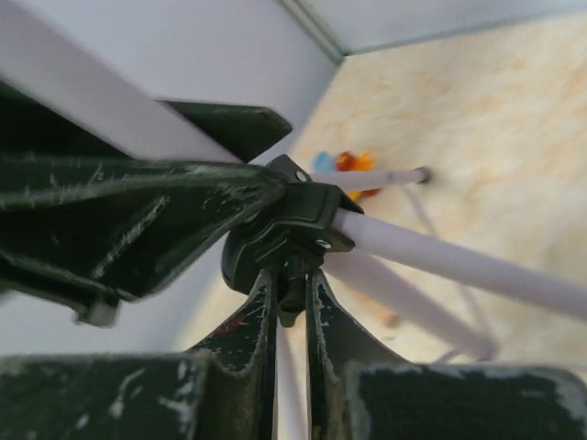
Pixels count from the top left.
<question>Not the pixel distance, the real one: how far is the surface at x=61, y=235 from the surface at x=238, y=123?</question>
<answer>0.070 metres</answer>
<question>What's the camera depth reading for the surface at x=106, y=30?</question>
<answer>0.565 metres</answer>
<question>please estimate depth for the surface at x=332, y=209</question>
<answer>0.135 metres</answer>
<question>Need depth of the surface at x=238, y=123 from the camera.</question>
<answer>0.135 metres</answer>
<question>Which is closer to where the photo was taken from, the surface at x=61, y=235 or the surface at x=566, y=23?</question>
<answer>the surface at x=61, y=235</answer>
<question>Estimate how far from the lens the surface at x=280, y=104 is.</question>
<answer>0.731 metres</answer>
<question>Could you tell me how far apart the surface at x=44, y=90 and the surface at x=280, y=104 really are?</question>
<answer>0.649 metres</answer>
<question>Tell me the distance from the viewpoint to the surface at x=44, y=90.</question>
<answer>0.108 metres</answer>
